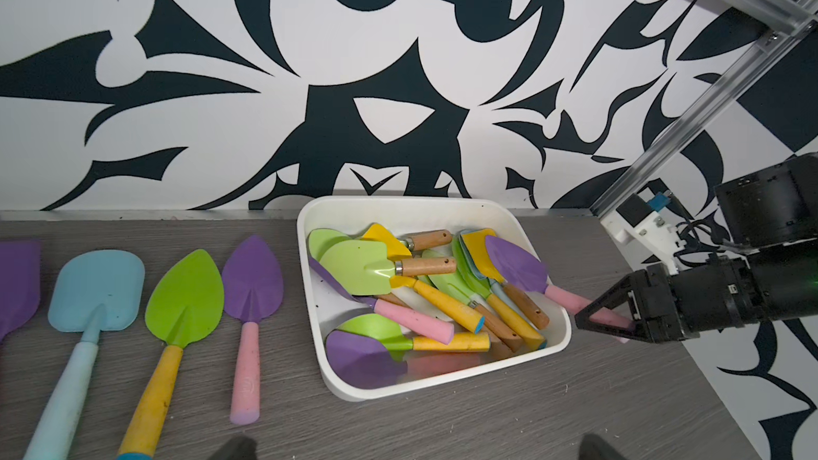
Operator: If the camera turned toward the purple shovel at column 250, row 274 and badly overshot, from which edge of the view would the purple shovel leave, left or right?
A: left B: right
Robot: B
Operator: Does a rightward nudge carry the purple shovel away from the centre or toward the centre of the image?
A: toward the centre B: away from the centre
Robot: A
